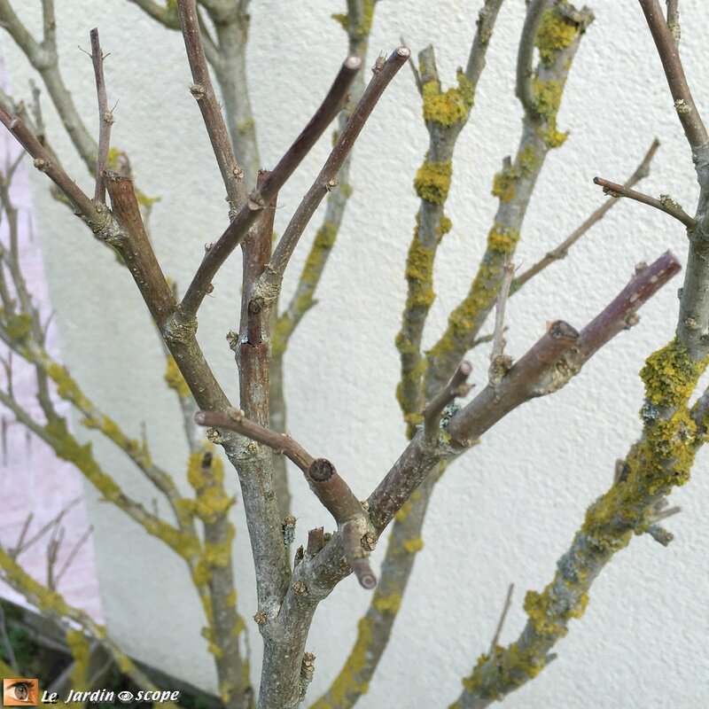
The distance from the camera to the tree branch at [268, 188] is 512 millimetres.
